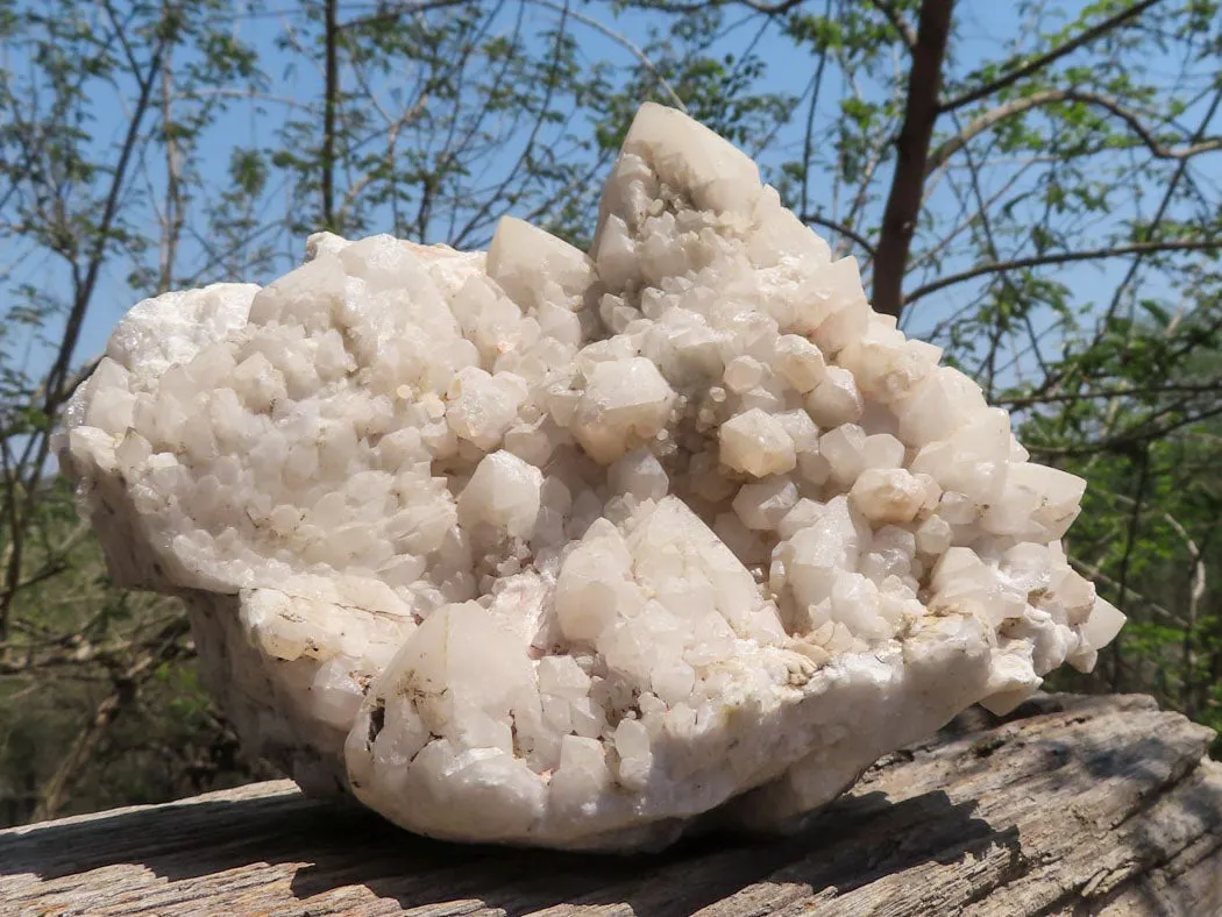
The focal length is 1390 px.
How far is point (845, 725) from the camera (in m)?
0.284
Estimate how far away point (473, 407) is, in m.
0.308
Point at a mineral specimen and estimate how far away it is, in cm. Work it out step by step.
Location: (580, 516)
Edges: (66, 464), (1122, 619)
Apparent span = sqrt((1122 - 66)^2 + (619 - 464)^2) = 1067 px
Actual span: about 23.0 cm
Depth = focal length * actual span / apparent span = 1390 * 23.0 / 1067 = 30.0 cm
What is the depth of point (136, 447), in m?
0.293
